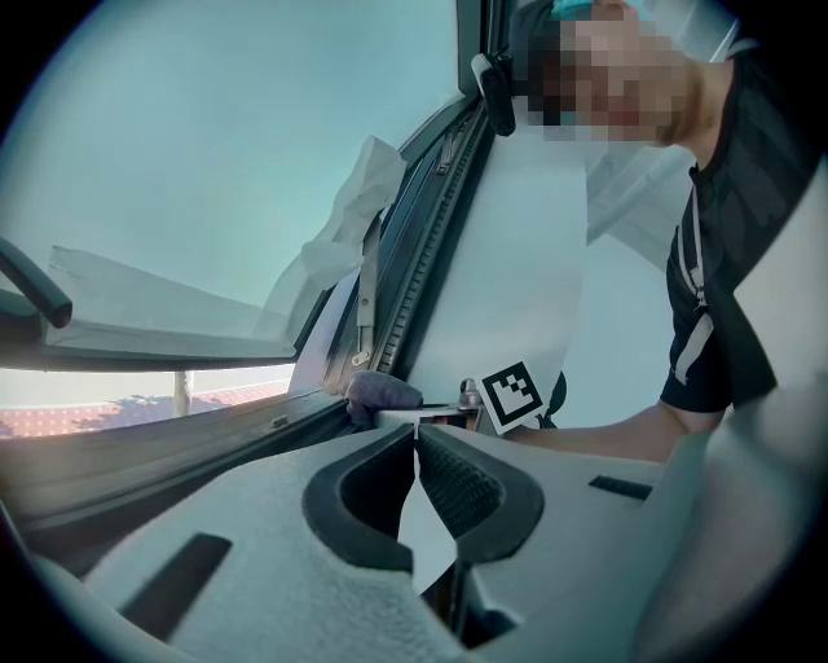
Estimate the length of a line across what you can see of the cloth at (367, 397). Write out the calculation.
True size ≈ 7.5 cm
Edge pixels: (347, 407), (404, 382)
Apparent size = √((404 − 347)² + (407 − 382)²) = 62 px
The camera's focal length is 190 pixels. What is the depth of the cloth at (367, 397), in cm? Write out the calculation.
Depth = focal length × true size / apparent size = 190 × 7.5 / 62 = 23.0 cm
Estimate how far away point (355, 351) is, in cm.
32.1
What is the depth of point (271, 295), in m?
0.250
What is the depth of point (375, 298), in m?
0.314
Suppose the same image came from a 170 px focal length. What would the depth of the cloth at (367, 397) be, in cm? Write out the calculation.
Depth = focal length × true size / apparent size = 170 × 7.5 / 62 = 20.6 cm
